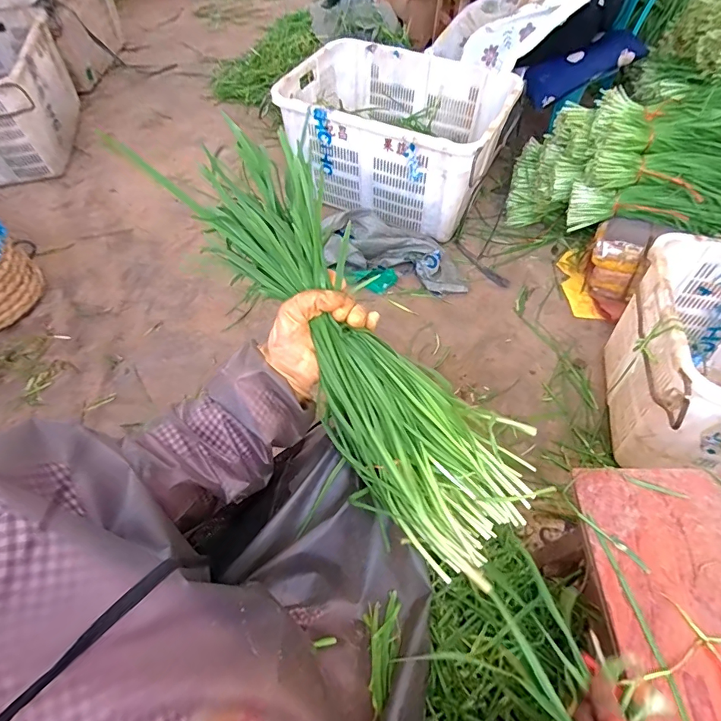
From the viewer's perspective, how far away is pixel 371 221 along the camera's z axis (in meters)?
1.313

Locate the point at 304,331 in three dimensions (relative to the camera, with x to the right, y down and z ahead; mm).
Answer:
(-57, -29, 431)

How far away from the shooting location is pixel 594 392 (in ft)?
3.762

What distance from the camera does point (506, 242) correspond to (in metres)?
1.454

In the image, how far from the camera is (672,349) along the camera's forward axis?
2.554 ft

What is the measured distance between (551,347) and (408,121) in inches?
38.21

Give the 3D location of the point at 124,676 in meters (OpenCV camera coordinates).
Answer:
(-0.112, 0.150, 0.203)

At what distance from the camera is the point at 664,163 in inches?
45.94

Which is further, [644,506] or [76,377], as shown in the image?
[76,377]

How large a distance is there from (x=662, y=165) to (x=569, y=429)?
30.41 inches

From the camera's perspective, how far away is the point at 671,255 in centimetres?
98.8

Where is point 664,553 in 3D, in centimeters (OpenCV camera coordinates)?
(38.4, 24.5, 54.1)

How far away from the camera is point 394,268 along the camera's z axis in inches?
53.65

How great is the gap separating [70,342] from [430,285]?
1089mm

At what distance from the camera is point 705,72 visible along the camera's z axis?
1371mm

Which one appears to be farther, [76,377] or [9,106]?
[9,106]

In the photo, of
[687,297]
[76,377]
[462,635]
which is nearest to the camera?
[462,635]

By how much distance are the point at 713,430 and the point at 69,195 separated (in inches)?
84.43

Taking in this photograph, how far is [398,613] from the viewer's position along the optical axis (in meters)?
0.463

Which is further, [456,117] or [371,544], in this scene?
[456,117]

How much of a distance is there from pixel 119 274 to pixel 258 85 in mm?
1138

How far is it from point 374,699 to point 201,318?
3.477 feet

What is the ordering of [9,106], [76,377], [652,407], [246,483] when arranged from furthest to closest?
[9,106] → [76,377] → [652,407] → [246,483]
